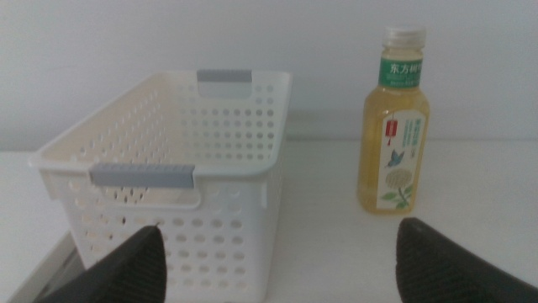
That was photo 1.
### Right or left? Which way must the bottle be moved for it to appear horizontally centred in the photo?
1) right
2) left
2

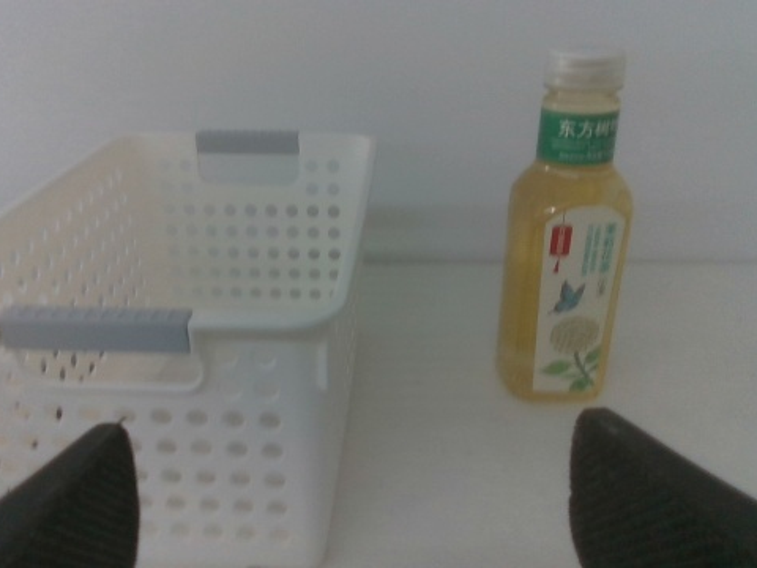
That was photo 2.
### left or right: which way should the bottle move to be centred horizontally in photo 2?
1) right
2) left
2

